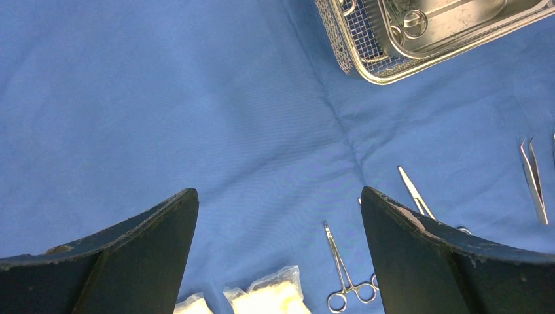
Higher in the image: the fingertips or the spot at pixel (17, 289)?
The fingertips
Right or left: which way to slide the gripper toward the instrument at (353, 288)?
Right
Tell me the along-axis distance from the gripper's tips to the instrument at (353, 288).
About 0.6 inches
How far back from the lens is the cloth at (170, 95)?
About 11.3 inches
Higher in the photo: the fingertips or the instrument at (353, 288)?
The fingertips
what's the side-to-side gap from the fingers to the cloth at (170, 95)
Left: 4.4 inches
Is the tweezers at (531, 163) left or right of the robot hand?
Right
